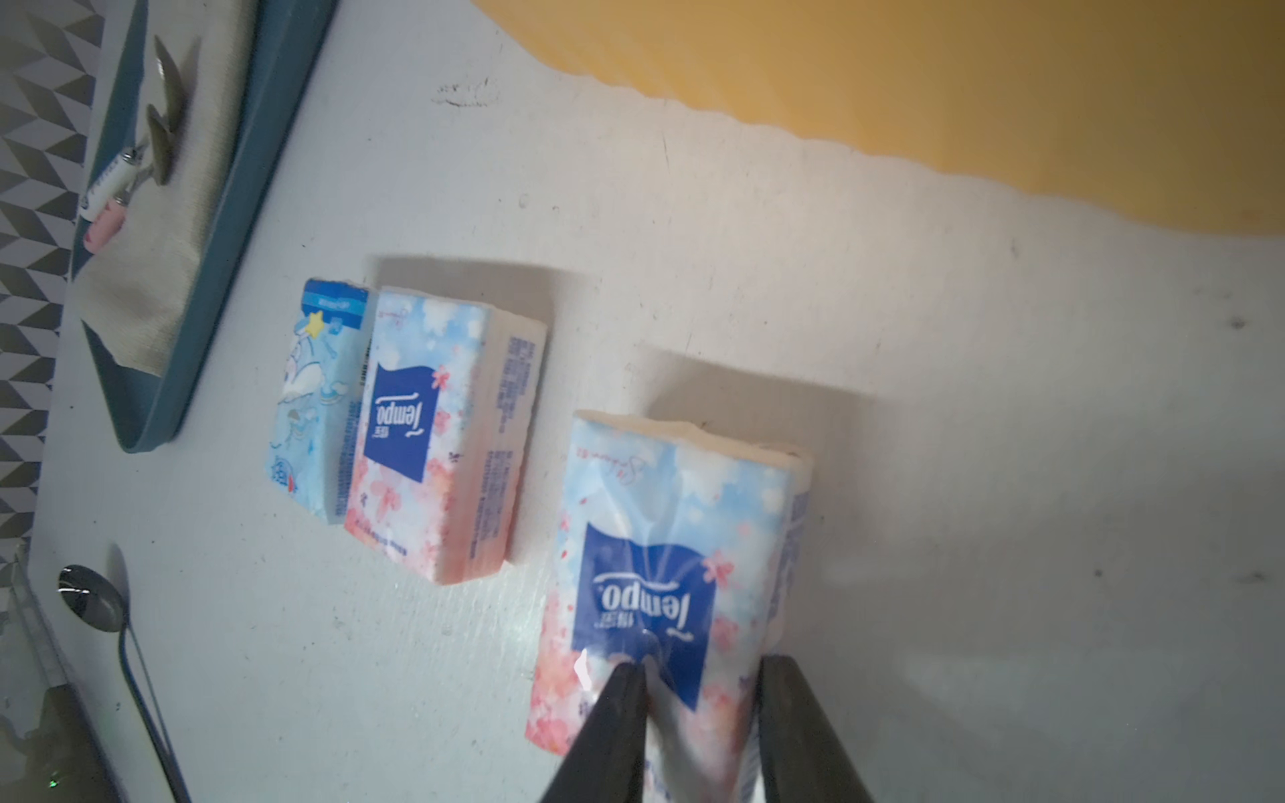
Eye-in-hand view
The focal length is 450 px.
Prompt: Need to know the nearer one: the pink-white plastic-wrapped tissue pack @ (452, 369) or the pale blue pack @ (318, 405).
Response: pink-white plastic-wrapped tissue pack

Prompt: I'd like to know the width of the pink-white plastic-wrapped tissue pack @ (452, 369). Give it in centimeters. Round it. Digits only.
Response: 5

